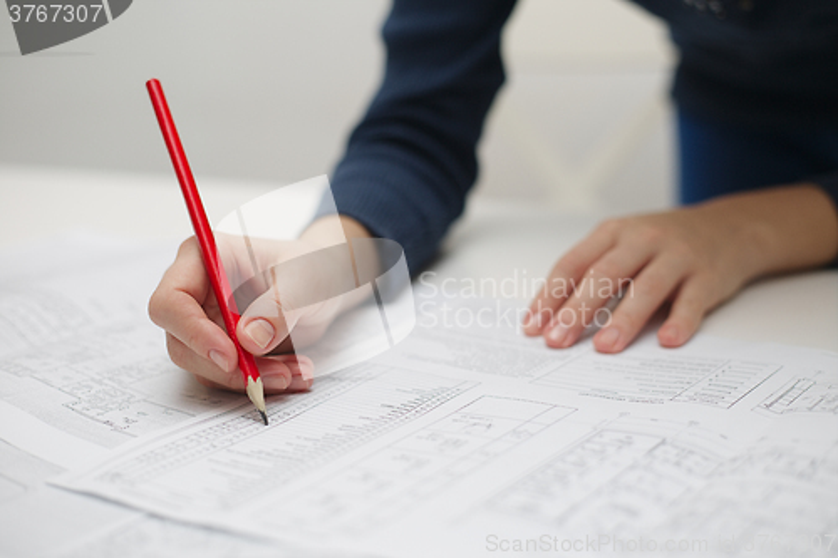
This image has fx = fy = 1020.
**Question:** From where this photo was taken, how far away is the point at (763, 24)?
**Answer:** Around 27.2 inches.

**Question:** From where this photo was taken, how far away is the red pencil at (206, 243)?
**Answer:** Around 18.3 inches.

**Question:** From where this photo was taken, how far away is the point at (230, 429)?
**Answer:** Around 17.7 inches.

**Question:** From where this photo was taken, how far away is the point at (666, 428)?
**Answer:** Around 17.3 inches.

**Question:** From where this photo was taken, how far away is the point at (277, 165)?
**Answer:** Around 24.9 inches.

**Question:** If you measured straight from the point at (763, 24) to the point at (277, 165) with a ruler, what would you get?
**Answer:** Roughly 13.5 inches in a straight line.

